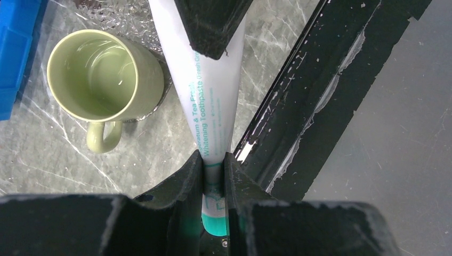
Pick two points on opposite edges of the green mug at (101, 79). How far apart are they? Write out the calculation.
Physical span ≈ 10.0 cm
Edges: (68, 113), (137, 44)
Span in pixels = √((137 - 68)² + (113 - 44)²) = 98 px
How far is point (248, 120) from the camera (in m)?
0.330
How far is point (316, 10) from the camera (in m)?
0.310
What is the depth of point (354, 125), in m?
0.333
